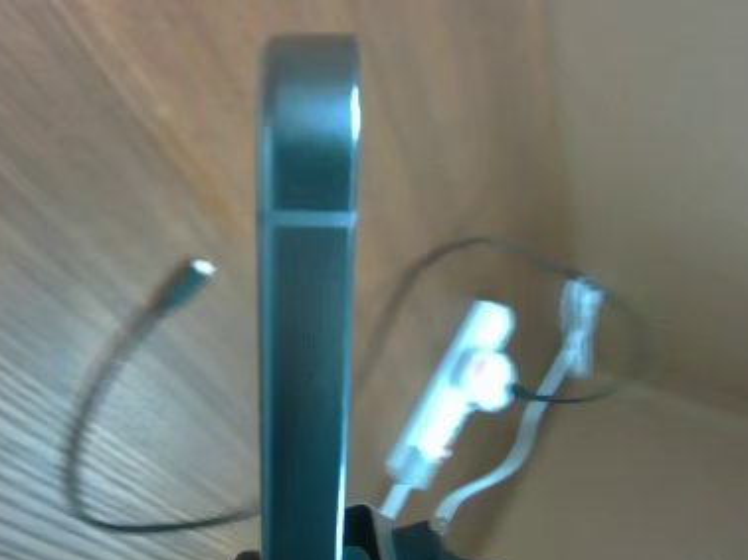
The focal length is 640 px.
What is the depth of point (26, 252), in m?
0.279
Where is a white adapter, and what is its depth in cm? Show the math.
Pixel: (473, 376)
Opposite edges: (417, 487), (513, 314)
Size in the image = sqrt((513 - 417)^2 + (487 - 314)^2) = 198 px
Physical size ≈ 20.6 cm
Depth = focal length * physical size / size in the image = 640 * 20.6 / 198 = 66.6 cm
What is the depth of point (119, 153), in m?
0.299
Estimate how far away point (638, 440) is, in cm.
94.4
